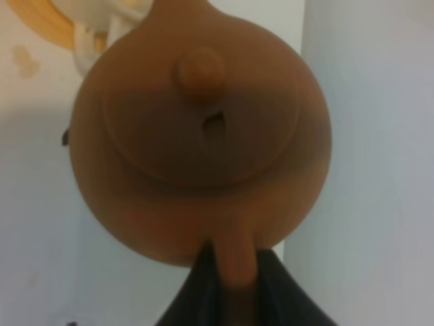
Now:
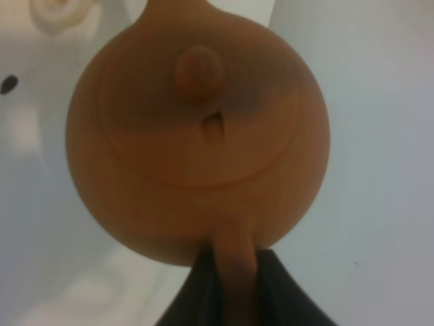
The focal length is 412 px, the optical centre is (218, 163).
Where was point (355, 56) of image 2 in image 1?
[401, 34]
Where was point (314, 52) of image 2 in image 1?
[356, 41]
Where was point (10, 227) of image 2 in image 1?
[92, 266]
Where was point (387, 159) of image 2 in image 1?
out of view
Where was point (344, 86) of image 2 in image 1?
[396, 68]
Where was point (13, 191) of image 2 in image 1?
[89, 233]
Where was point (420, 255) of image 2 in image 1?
out of view
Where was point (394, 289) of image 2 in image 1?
out of view
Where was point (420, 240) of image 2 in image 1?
out of view
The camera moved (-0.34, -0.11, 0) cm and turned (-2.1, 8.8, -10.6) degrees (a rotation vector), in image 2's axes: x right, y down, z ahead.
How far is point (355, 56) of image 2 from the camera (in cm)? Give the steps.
Same point in image 1: (401, 34)
Lens distortion: small
With the camera's turn undone = (401, 34) rotated by (2.1, -8.8, 10.6) degrees = (352, 54)
Disparity in x = 352 - 355 = -3 px, too small to triangulate
Depth by eye ≈ 33.3 cm
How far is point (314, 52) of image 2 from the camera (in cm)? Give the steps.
Same point in image 1: (356, 41)
Lens distortion: small
With the camera's turn undone = (356, 41) rotated by (2.1, -8.8, 10.6) degrees = (310, 51)
Disparity in x = 310 - 314 = -4 px, too small to triangulate
Depth by eye ≈ 34.8 cm
